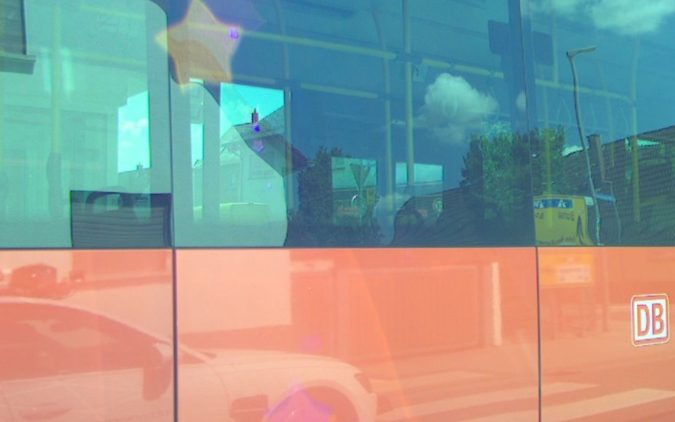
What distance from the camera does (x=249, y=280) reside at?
220cm

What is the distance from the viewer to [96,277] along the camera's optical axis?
1845mm

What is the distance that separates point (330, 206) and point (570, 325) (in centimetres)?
133

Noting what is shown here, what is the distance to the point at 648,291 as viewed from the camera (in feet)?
11.5

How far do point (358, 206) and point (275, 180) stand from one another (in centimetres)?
35

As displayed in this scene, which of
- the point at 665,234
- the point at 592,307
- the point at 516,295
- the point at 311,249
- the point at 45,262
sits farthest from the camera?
the point at 665,234

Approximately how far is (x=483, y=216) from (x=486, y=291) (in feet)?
0.94

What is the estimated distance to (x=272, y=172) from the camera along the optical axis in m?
2.31

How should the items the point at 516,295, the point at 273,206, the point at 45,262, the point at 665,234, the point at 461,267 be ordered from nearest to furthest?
the point at 45,262 < the point at 273,206 < the point at 461,267 < the point at 516,295 < the point at 665,234

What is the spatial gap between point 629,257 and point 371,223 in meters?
1.47

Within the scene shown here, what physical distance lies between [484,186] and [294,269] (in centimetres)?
89

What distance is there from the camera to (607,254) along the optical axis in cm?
330

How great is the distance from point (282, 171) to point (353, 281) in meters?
0.42

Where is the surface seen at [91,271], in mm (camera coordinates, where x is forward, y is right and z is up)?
(1895, -618, -146)

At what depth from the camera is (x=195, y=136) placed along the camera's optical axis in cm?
209

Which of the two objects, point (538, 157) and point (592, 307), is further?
point (592, 307)

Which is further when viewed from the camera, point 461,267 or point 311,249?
point 461,267

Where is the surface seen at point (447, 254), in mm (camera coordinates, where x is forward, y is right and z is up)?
(2706, 378, -145)

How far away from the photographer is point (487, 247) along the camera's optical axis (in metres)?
2.83

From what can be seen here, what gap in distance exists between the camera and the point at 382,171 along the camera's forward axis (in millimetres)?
2519

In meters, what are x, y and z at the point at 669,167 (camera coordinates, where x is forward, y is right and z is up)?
(3.75, 1.55, 0.20)

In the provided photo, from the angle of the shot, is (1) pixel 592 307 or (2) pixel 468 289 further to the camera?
(1) pixel 592 307

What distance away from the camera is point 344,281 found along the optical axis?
2424mm
